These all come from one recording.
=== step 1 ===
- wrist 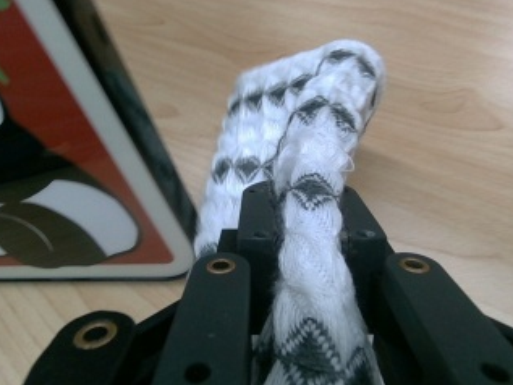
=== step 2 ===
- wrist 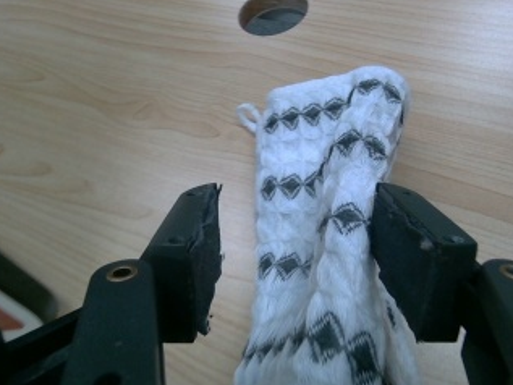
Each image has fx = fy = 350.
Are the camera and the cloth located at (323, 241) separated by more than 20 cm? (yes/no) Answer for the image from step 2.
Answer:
no
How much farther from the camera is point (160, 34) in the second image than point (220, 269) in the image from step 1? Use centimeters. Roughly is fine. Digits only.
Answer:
18
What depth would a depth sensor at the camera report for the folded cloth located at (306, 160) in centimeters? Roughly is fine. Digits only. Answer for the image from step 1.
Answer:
9
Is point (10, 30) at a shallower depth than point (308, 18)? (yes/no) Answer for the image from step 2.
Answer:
no
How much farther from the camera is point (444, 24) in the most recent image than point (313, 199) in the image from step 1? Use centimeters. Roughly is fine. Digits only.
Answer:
12
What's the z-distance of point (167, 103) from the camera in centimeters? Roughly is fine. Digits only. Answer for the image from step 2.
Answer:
23
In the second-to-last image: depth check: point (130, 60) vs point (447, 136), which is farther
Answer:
point (130, 60)
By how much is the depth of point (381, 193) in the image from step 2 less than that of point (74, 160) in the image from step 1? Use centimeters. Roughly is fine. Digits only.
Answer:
2
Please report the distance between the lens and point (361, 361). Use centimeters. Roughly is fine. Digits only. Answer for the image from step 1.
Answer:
7
